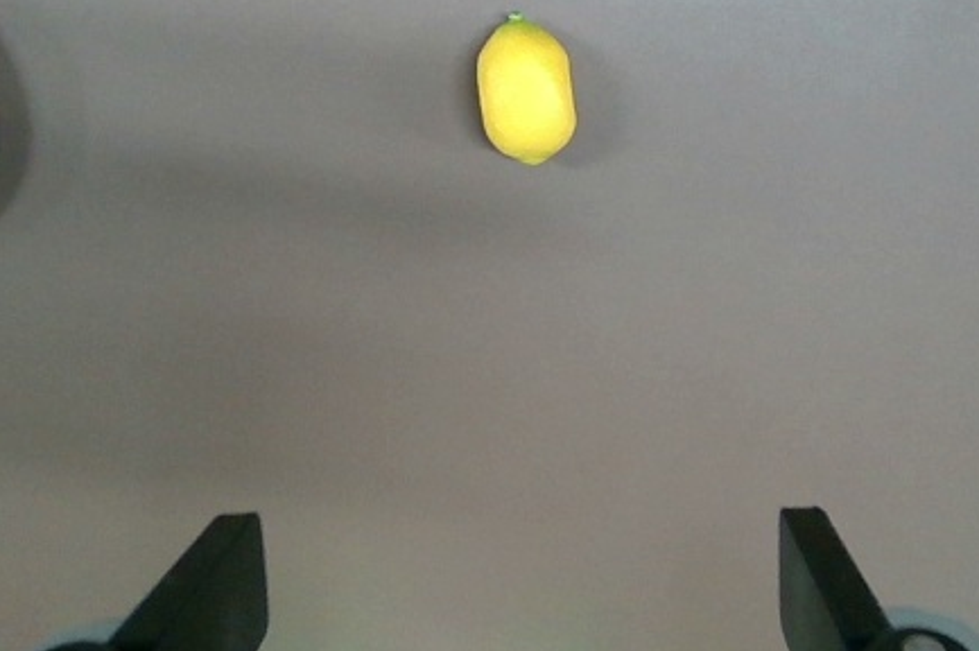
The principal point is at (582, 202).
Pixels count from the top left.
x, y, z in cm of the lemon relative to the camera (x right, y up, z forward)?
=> (-3.5, 7.9, 51.5)
